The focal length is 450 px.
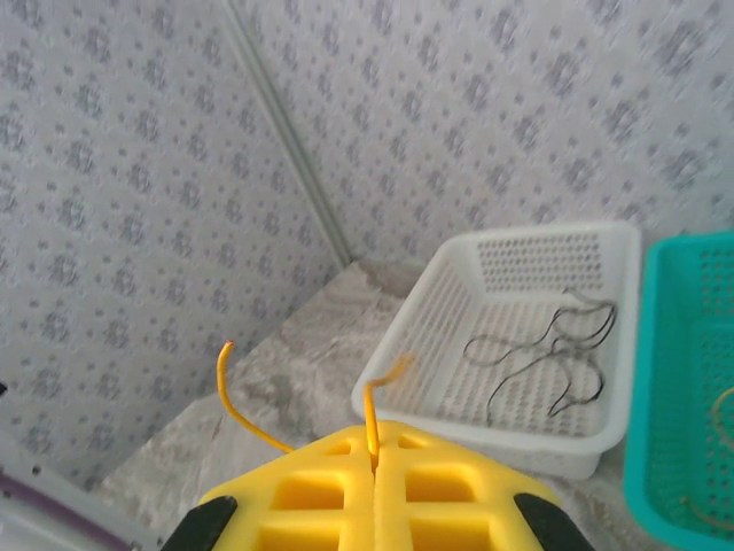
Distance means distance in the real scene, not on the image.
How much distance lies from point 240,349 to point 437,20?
0.670 metres

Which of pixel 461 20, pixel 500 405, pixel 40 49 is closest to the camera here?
pixel 500 405

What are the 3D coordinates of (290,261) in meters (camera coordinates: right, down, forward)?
(-0.166, -0.032, 0.955)

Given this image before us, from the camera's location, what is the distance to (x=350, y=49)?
0.696 meters

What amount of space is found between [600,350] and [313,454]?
1.756 ft

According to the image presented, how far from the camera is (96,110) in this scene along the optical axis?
0.679 m

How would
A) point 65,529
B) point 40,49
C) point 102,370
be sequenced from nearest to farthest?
1. point 65,529
2. point 40,49
3. point 102,370

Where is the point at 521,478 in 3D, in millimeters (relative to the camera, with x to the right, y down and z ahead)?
(23, 31, 68)

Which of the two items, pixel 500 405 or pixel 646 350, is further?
pixel 500 405

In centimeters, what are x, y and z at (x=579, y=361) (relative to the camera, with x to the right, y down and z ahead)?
(25.1, 10.1, 52.9)

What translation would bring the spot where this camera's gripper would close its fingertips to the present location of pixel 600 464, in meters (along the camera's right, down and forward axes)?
(0.222, 0.146, 0.334)

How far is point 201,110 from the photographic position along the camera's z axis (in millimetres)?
790

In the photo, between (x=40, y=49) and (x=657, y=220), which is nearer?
(x=657, y=220)

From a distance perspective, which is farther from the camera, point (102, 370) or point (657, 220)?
point (102, 370)

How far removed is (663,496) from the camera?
325 mm

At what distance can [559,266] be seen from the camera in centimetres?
62.1

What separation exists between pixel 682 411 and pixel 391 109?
0.557 metres

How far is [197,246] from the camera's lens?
81.2 centimetres

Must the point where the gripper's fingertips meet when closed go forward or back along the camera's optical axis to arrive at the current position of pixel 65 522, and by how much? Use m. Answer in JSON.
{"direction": "forward", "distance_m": 0.163}

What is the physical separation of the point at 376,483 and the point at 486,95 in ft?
2.017

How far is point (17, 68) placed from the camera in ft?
1.995

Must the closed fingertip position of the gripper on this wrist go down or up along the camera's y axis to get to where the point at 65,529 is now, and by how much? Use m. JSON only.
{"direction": "down", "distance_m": 0.110}

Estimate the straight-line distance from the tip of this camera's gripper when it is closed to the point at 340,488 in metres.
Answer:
0.024

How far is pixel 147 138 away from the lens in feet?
2.405

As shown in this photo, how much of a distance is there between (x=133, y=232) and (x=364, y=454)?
2.523 ft

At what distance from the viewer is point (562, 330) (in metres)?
0.582

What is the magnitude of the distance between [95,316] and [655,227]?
2.677 ft
